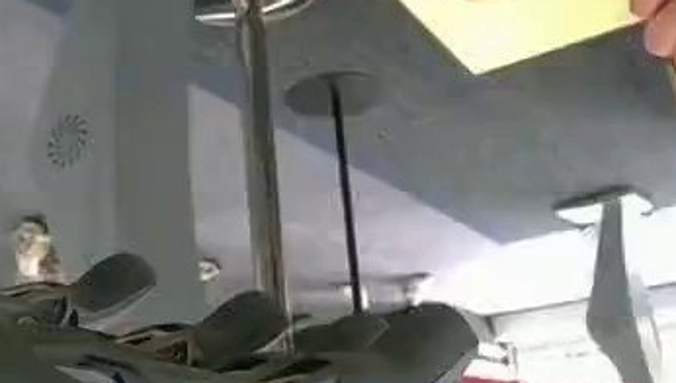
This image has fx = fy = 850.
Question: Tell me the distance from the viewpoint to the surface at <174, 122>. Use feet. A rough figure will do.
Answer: 5

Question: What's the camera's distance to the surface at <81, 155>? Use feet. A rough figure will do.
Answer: 4

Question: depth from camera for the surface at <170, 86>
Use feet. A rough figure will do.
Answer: 5

